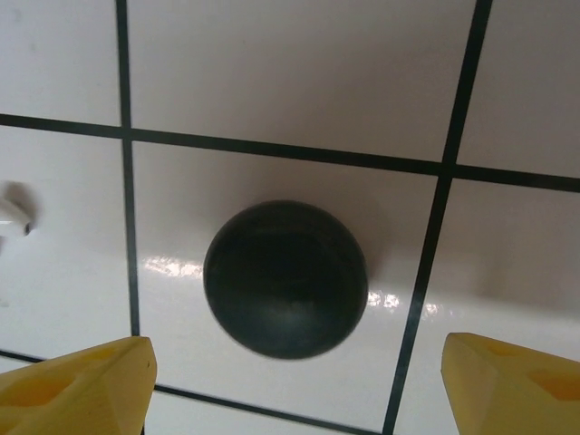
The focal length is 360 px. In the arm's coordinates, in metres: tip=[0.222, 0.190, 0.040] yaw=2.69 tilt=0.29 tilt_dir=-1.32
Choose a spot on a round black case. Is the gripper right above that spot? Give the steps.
Round black case: at (285, 280)
Where the gripper would land: (305, 328)
Offset right in the image: about -0.006 m
Offset up in the image: about 0.015 m
Image right, in the arm's axes = (cos(yaw), sin(yaw)) = (cos(2.69), sin(2.69)) = (-0.900, 0.436)
Image up, in the arm's axes = (-sin(yaw), cos(yaw)) = (-0.436, -0.900)
Move = offset right * image right + offset up * image up = -0.006 * (-0.900, 0.436) + 0.015 * (-0.436, -0.900) = (-0.001, -0.016) m
Target = tip + move = (0.222, 0.190) + (-0.001, -0.016) = (0.221, 0.174) m
Distance to move = sqrt((-0.001)^2 + (-0.016)^2) = 0.016 m
Lined up (within 0.02 m)? 0.016 < 0.02, so yes
